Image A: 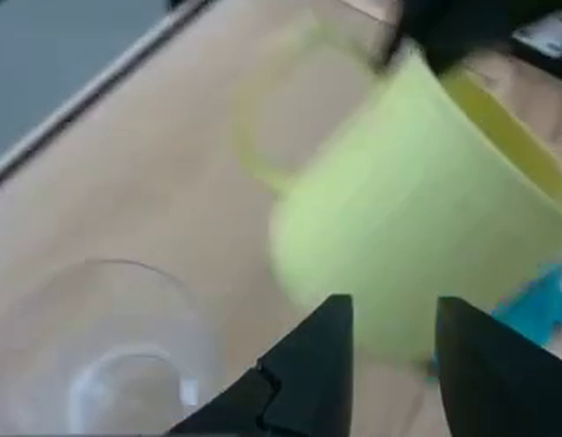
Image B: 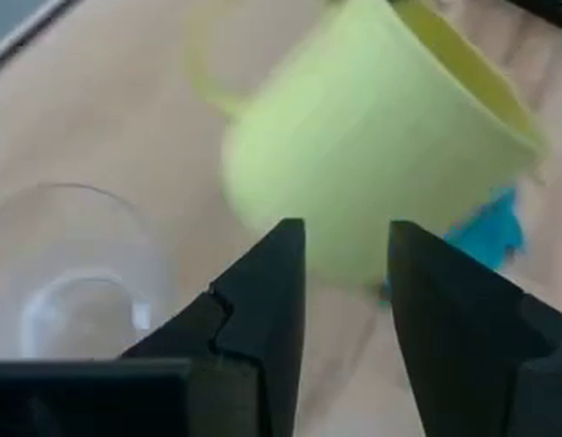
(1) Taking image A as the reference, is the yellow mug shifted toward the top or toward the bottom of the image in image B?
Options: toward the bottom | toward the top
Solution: toward the top
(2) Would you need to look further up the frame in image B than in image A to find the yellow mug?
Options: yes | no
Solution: yes
